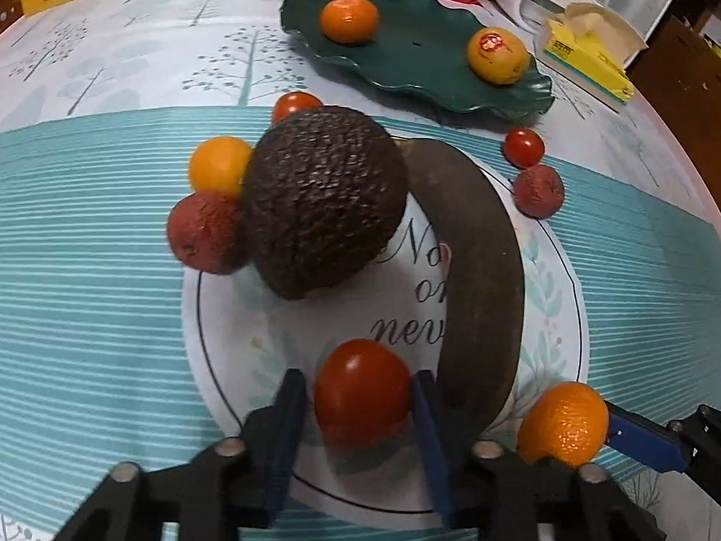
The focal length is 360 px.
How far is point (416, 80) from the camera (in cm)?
22.4
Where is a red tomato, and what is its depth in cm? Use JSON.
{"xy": [363, 398], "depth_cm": 10.6}
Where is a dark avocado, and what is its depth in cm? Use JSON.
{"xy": [323, 199], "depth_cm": 10.5}
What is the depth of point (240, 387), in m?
0.124
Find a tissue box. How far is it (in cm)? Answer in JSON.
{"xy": [589, 52], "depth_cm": 29.4}
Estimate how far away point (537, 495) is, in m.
0.063
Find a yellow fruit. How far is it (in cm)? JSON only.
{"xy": [497, 55], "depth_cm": 22.2}
